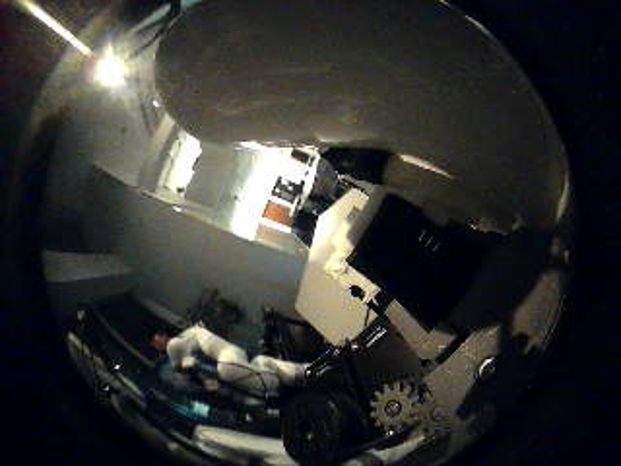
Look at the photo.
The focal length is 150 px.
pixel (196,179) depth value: 3.6 metres
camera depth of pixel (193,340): 0.4 metres
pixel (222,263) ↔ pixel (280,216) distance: 3.9 metres
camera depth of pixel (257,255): 2.1 metres
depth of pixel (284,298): 2.3 metres
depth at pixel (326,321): 0.6 metres
